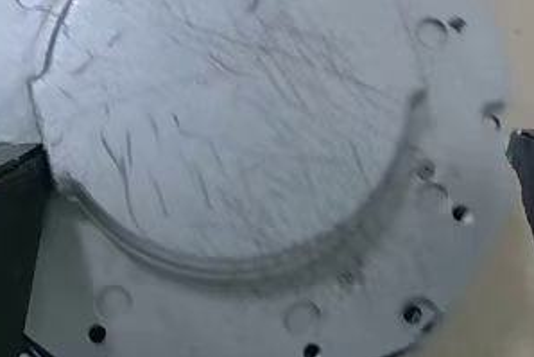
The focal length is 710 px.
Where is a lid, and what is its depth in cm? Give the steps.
Position in the image: (224, 139)
Endpoints: (50, 212), (492, 29)
Apparent span = √((492 - 50)² + (212 - 29)²) = 478 px
Physical span ≈ 7.1 cm
Distance = focal length × physical span / apparent span = 710 × 7.1 / 478 = 10.5 cm
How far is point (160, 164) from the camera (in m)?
0.097
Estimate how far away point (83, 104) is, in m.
0.101
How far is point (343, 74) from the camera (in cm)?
10.0
